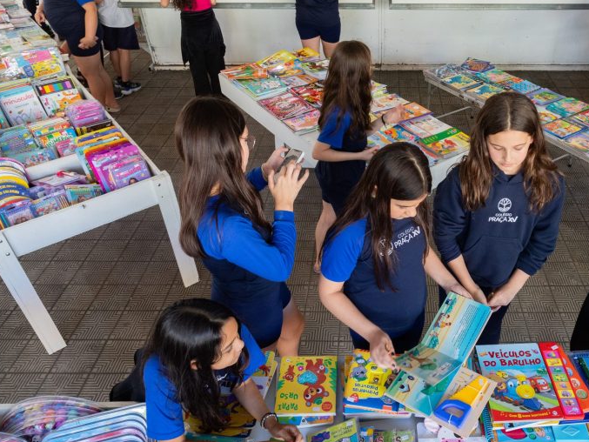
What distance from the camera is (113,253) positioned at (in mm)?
3967

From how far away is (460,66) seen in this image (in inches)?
167

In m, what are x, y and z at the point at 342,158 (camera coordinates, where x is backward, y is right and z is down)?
(-2.77, 0.28, -0.35)

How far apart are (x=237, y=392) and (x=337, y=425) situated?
343 mm

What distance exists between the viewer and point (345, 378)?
5.52 feet

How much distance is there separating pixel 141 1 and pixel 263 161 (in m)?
2.68

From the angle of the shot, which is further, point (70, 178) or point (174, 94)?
point (174, 94)

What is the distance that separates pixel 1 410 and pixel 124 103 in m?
4.68

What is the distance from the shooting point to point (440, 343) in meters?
1.57

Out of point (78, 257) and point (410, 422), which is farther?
point (78, 257)

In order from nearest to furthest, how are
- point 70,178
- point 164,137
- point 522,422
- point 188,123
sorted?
point 522,422 → point 188,123 → point 70,178 → point 164,137

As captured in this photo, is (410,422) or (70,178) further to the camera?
(70,178)

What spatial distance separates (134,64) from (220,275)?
5.71 metres

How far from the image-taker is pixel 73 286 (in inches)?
147

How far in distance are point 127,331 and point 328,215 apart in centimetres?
141

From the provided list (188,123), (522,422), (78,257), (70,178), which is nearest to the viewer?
(522,422)

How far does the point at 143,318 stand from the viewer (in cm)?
337

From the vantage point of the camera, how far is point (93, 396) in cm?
292

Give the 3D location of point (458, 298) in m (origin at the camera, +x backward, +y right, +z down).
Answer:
(-1.68, 0.58, 0.27)

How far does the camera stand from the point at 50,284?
377 cm

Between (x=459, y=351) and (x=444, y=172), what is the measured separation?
1807mm

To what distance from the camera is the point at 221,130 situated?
5.98 feet

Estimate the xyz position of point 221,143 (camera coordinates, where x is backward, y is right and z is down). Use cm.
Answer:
(-183, -25, -28)
